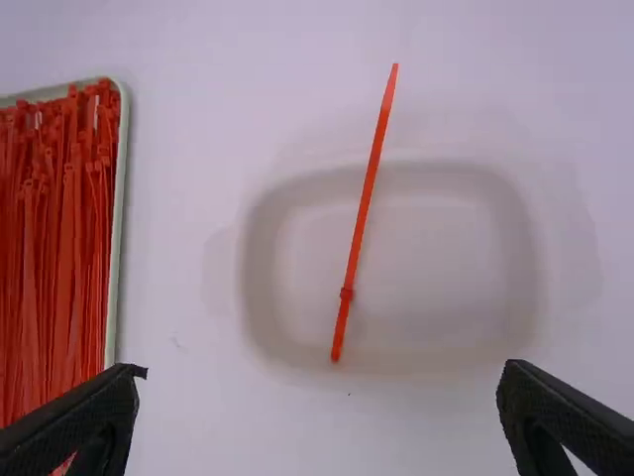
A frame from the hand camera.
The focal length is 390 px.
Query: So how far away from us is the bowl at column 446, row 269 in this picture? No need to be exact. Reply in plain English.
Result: Depth: 26cm.
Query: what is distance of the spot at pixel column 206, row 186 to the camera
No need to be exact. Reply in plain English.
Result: That's 32cm.
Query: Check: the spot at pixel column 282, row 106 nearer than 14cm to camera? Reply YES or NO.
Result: NO
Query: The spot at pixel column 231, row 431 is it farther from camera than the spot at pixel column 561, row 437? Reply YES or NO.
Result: YES
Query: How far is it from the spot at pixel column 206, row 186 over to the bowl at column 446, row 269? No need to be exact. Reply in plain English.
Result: Around 20cm.
